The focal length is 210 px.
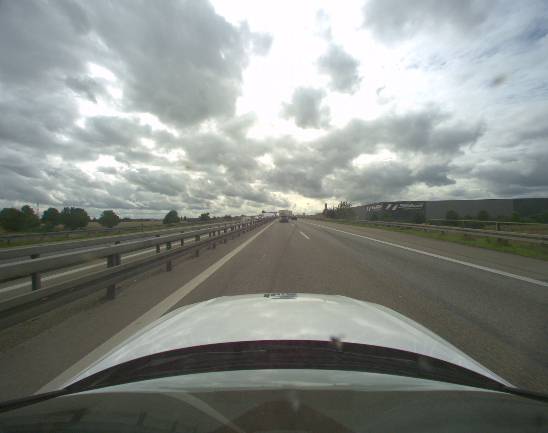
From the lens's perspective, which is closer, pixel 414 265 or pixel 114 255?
pixel 114 255

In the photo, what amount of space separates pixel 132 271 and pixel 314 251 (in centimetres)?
611

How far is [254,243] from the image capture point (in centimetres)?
1144

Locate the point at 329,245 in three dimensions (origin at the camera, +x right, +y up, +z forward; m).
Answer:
(2.55, -1.45, 10.14)

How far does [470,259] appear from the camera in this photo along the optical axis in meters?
6.75

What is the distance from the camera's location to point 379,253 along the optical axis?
779 cm

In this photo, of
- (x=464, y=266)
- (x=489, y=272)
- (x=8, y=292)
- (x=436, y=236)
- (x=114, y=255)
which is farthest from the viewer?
(x=436, y=236)

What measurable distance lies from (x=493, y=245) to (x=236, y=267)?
11.3 metres

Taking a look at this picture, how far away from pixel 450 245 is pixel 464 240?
1.90 m

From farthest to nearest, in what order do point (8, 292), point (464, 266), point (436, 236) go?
1. point (436, 236)
2. point (464, 266)
3. point (8, 292)

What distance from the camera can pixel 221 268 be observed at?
19.6ft

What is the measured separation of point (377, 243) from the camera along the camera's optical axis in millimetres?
10295

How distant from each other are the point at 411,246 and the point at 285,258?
20.8 feet

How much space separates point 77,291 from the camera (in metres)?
2.95

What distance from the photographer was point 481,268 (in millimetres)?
5585

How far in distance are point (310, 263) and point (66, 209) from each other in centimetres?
10234

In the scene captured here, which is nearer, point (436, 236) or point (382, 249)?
point (382, 249)

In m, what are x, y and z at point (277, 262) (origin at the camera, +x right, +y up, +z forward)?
(-0.01, -1.49, 6.53)

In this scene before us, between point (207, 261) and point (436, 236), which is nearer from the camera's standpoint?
point (207, 261)

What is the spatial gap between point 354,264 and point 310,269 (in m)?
1.57

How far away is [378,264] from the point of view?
6.15 metres

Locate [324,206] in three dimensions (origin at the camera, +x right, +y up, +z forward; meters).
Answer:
(13.01, 2.38, 57.69)

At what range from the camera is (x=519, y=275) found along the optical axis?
4965 mm
